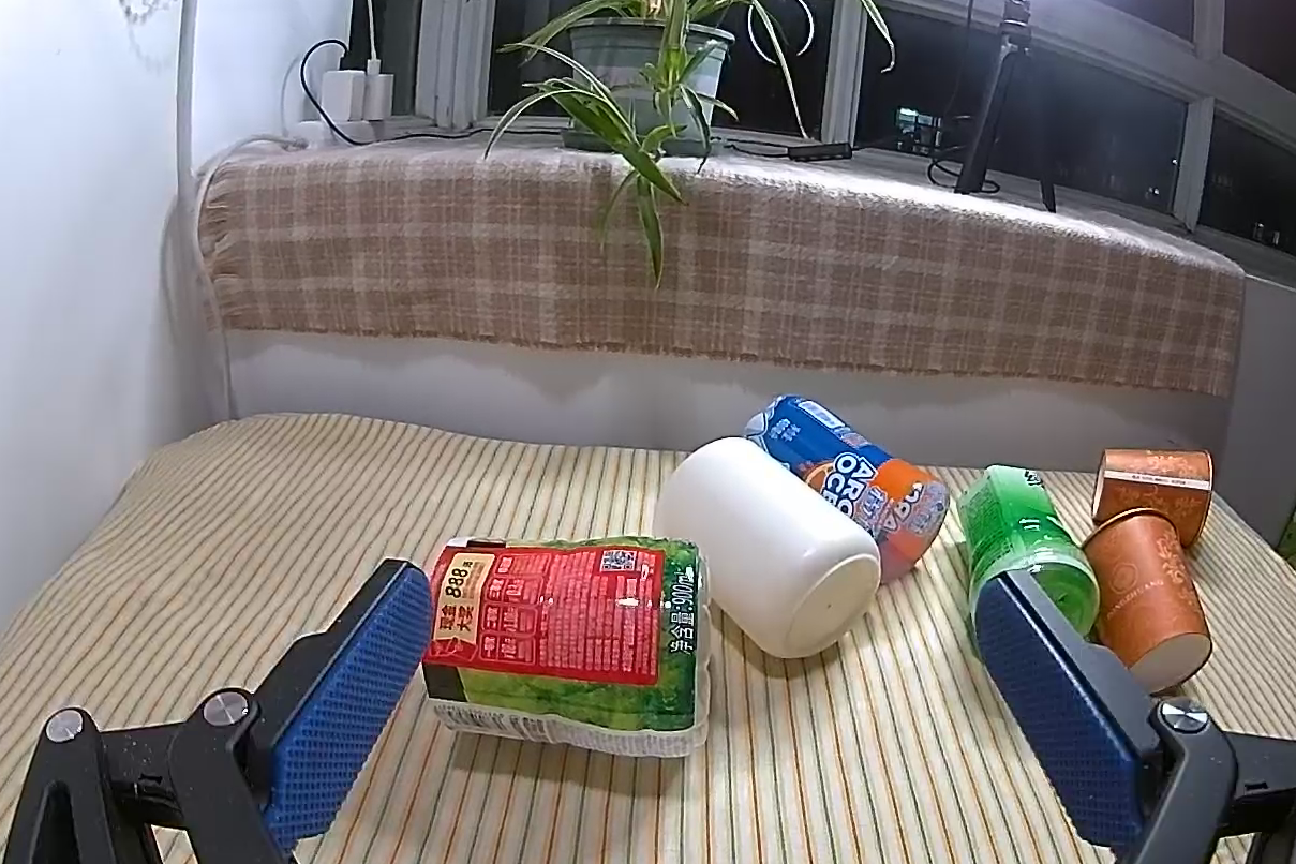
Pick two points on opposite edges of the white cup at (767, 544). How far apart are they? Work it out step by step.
Physical span ≈ 11.2 cm
Endpoints: (684, 461), (849, 626)
Apparent span = sqrt((849 - 684)^2 + (626 - 461)^2) = 233 px
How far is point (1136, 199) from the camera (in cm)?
122.6
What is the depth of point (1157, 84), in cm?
110.1
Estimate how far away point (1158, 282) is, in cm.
46.7
